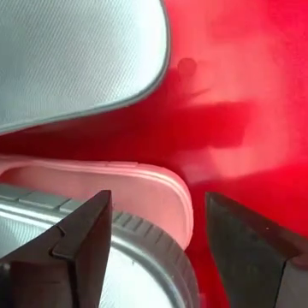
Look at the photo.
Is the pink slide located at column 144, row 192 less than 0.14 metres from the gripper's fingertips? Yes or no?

Yes.

